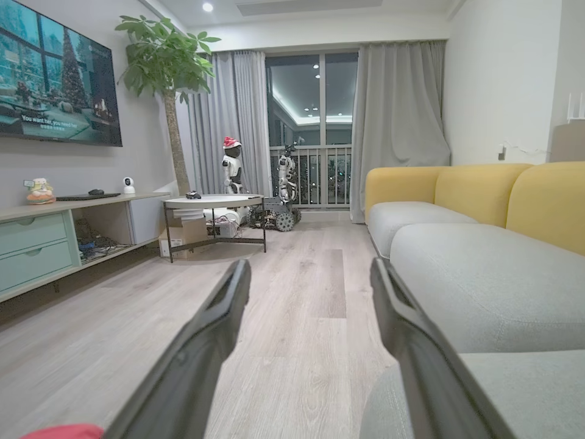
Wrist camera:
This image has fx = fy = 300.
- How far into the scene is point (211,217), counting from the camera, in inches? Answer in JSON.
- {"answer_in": 111.3}
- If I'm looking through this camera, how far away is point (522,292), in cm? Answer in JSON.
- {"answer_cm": 69.7}
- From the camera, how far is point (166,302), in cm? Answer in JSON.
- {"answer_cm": 161.6}
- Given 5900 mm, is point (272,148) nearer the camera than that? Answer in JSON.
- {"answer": true}
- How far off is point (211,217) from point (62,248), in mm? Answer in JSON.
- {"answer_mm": 1296}
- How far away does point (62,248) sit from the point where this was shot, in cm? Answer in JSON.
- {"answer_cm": 162.7}
